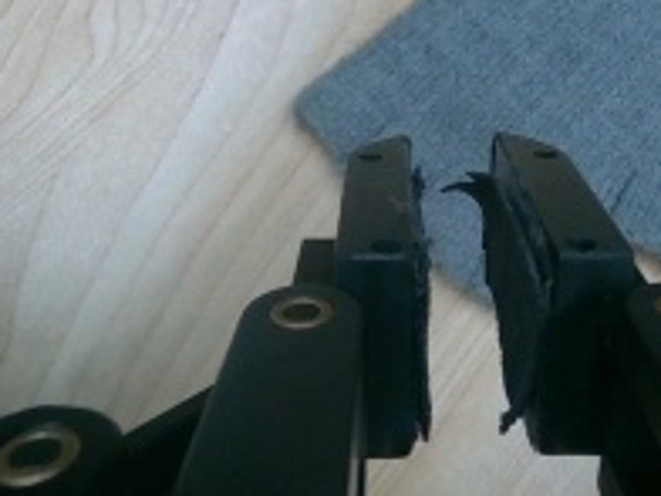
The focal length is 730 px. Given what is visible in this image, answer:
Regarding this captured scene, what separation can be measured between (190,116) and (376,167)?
11.5 centimetres

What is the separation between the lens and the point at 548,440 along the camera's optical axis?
0.281 feet

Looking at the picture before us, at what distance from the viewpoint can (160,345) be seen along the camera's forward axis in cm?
19.9

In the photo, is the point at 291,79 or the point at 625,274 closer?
the point at 625,274

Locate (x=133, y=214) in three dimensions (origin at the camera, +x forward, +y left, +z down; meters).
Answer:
(0.205, 0.053, -0.009)

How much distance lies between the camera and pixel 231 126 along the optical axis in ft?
0.69

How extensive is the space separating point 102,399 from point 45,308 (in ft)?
0.09

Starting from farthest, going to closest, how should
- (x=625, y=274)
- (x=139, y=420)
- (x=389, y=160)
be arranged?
1. (x=139, y=420)
2. (x=389, y=160)
3. (x=625, y=274)

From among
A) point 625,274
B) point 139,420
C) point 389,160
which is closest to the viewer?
point 625,274

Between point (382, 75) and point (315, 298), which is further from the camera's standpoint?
point (382, 75)

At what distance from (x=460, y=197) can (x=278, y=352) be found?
0.13 metres

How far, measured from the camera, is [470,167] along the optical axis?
0.20 m

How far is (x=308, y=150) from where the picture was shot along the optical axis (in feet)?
0.68

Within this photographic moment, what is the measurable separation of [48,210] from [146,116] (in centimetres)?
3.7

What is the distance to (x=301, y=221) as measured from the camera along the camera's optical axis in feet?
0.67

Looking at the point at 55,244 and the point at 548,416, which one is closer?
the point at 548,416

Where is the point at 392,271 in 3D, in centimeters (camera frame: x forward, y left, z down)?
(8.3, -0.7, 0.3)

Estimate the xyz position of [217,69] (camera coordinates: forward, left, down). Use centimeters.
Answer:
(21.2, 3.2, -5.2)

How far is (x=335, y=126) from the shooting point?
203 millimetres

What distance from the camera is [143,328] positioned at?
200 mm

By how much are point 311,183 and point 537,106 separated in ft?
0.22

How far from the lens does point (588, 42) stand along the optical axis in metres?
0.20

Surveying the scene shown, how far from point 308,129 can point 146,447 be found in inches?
5.80
